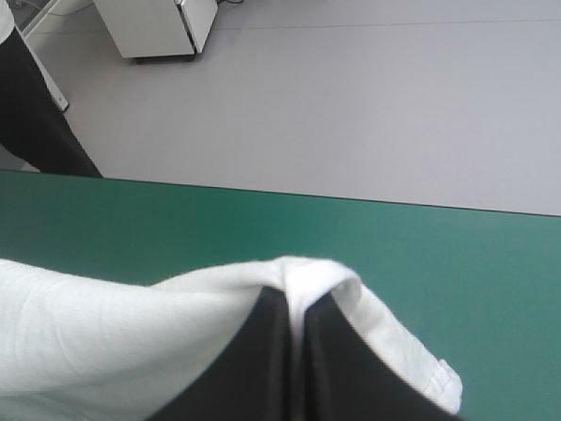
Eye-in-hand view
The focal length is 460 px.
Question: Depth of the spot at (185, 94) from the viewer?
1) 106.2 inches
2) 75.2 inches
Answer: 2

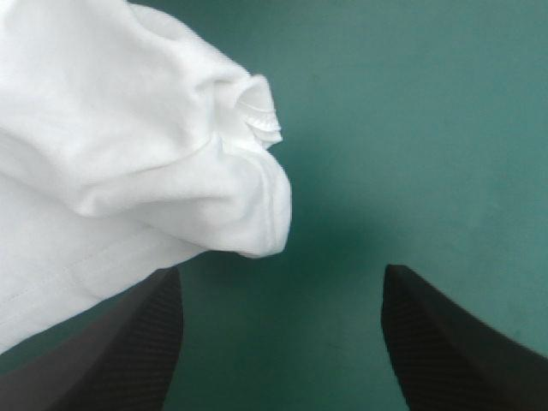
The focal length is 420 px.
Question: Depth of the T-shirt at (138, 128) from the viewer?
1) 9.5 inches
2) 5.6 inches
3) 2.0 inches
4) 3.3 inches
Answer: 2

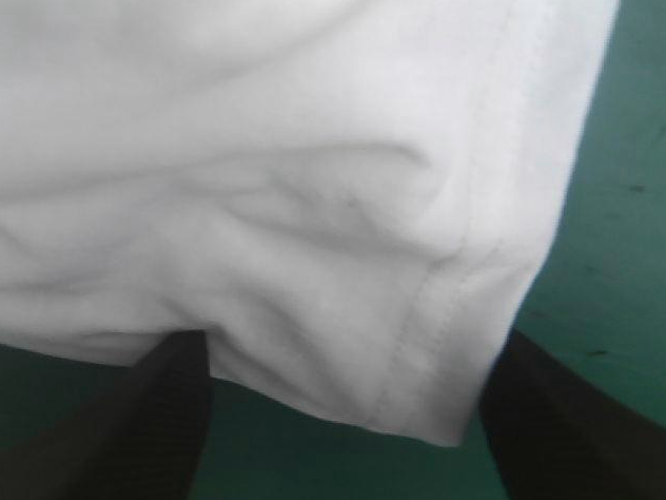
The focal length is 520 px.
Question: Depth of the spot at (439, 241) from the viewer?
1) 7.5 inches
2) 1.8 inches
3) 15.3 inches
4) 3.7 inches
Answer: 4

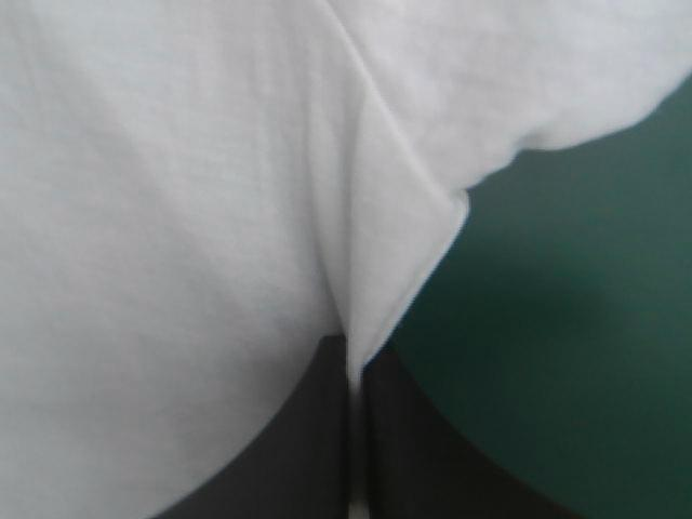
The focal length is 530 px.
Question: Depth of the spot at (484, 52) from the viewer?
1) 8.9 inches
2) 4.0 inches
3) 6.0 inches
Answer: 2

